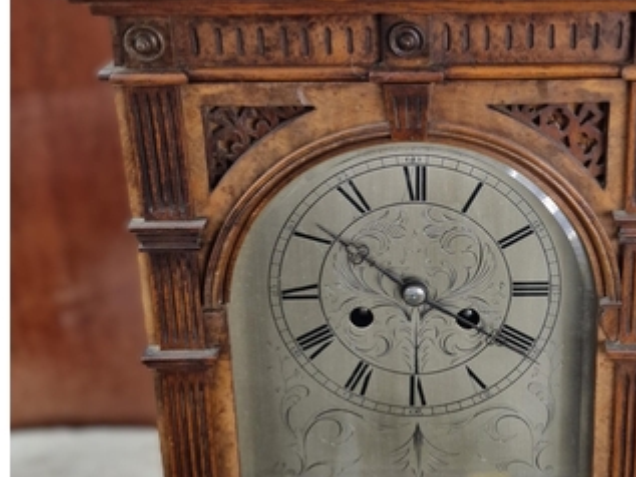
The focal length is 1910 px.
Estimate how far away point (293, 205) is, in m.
0.90
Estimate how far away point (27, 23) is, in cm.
110.2
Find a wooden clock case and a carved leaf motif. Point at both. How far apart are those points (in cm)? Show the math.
Wooden clock case: at (436, 69), depth ≈ 86.1 cm
Carved leaf motif: at (570, 129), depth ≈ 87.8 cm
Offset in the image plane ≈ 6.8 cm
Depth offset = 87.8 - 86.1 = 1.7 cm
Straight-line distance = sqrt(offset in the image plane^2 + depth offset^2) = sqrt(6.8^2 + 1.7^2) = 7.0 cm
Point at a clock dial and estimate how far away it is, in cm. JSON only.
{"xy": [414, 341], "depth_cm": 92.8}
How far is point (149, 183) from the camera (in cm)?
88.6
